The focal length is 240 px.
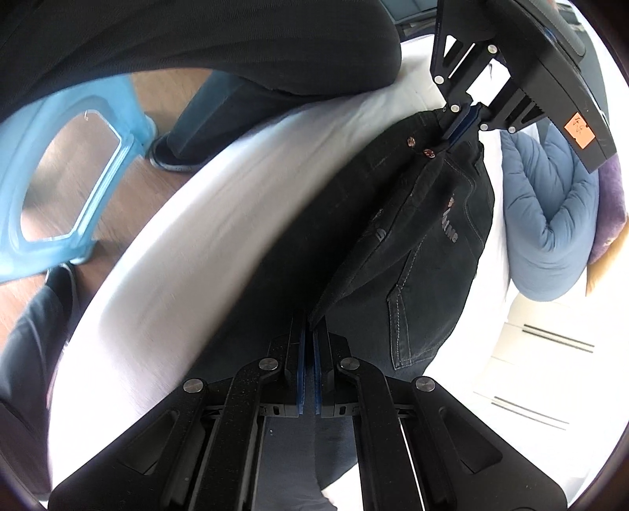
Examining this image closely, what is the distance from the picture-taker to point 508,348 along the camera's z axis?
201.0 centimetres

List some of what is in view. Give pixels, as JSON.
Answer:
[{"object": "orange sticker", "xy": [577, 132]}]
